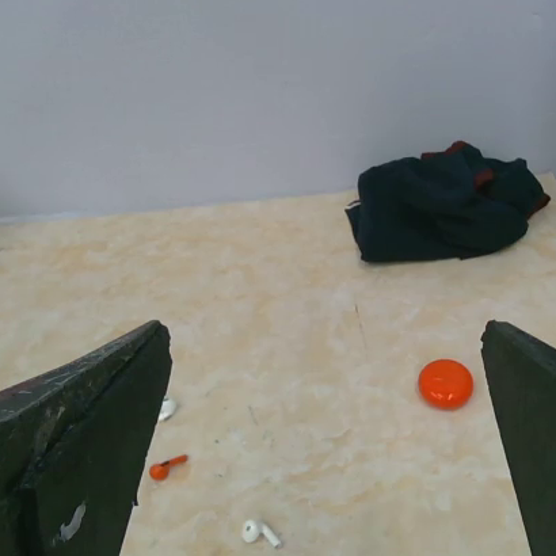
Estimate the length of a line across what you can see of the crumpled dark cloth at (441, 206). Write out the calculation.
Real size ≈ 22.9 cm
Edge pixels: (353, 233), (536, 179)
Apparent size = √((536 - 353)² + (233 - 179)²) = 191 px
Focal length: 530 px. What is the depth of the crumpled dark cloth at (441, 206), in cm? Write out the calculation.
Depth = focal length · real size / apparent size = 530 · 22.9 / 191 = 63.5 cm
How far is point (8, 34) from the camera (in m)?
0.645
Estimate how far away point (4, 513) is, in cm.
7.4
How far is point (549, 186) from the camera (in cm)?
71.8
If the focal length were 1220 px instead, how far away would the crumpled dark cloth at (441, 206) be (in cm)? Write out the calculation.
Depth = focal length · real size / apparent size = 1220 · 22.9 / 191 = 146.3 cm
